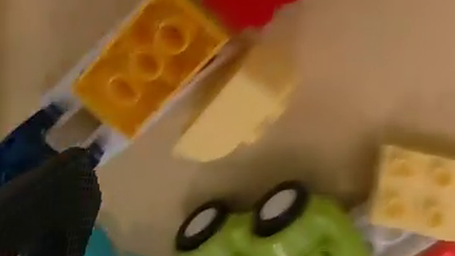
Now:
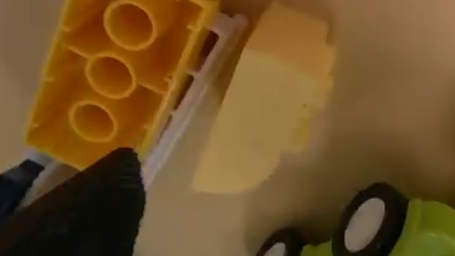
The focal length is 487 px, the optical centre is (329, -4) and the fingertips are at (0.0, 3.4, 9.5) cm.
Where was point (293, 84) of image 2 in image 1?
[259, 100]
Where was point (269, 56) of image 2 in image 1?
[248, 79]
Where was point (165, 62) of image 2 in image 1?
[182, 66]
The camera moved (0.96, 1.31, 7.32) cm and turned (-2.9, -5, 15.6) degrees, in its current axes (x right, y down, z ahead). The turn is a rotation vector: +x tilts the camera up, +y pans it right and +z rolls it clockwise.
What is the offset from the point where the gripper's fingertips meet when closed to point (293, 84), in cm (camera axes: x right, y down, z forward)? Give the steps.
In image 1: (259, 100)
Lens distortion: small
Without the rotation = (259, 100) rotated by (2.9, 5, -15.6) degrees = (329, 83)
Shift in x = 329 − 293 = 36 px
Pixels from centre = 329 − 329 = 0 px
Depth = (focal length × move right − pixels from centre × move ahead) / shift = (487 × 0.96 − 0 × 7.32) / 36 = (467.52 − 0) / 36 = 467.52 / 36 = 13.0 cm
Right of the camera = (x − centre x) × depth / focal length = (293 − 329) × 13.0 / 487 = -1.0 cm
Down from the camera = (y − centre y) × depth / focal length = (84 − (-4)) × 13.0 / 487 = 2.3 cm
Offset = (right, down, depth) − fingertips = (-1.0, 2.3, 13.0) − (0.0, 3.4, 9.5) = (-1.0, -1.1, 3.5) cm
Would the fingertips close on that exact spot? no
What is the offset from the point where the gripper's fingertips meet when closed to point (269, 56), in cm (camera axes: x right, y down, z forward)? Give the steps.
In image 1: (248, 79)
Lens distortion: small
Without the rotation = (248, 79) rotated by (2.9, 5, -15.6) degrees = (313, 66)
Shift in x = 313 − 269 = 44 px
Pixels from centre = 313 − 329 = -16 px
Depth = (focal length × move right − pixels from centre × move ahead) / shift = (487 × 0.96 − (-16) × 7.32) / 44 = (467.52 − (-117.12)) / 44 = 584.64 / 44 = 13.3 cm
Right of the camera = (x − centre x) × depth / focal length = (269 − 329) × 13.3 / 487 = -1.6 cm
Down from the camera = (y − centre y) × depth / focal length = (56 − (-4)) × 13.3 / 487 = 1.6 cm
Offset = (right, down, depth) − fingertips = (-1.6, 1.6, 13.3) − (0.0, 3.4, 9.5) = (-1.6, -1.8, 3.8) cm
Would the fingertips close on that exact spot? no
